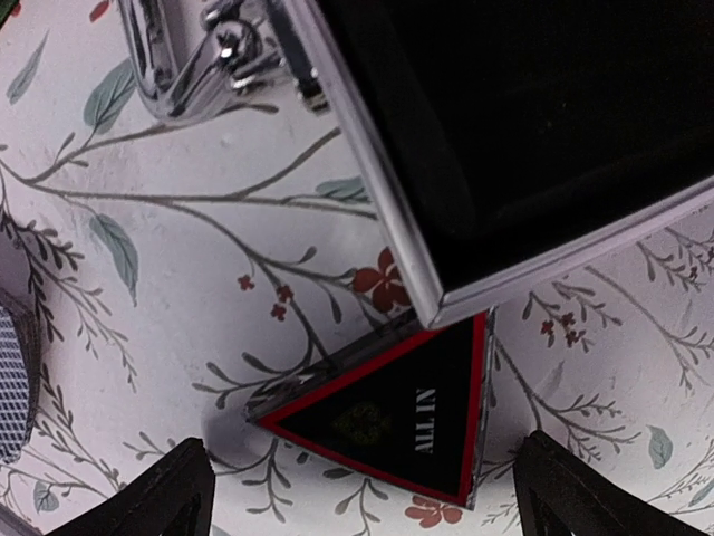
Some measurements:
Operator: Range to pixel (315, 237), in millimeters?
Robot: 86 mm, roughly.
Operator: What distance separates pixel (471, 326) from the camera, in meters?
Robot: 0.079 m.
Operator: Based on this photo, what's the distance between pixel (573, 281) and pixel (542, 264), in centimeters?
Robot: ~4.3 cm
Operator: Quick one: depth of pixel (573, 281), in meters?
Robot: The camera is 0.086 m from pixel (573, 281).
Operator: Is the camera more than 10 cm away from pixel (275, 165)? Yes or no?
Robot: no
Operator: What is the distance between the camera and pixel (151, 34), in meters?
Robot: That's 0.070 m.
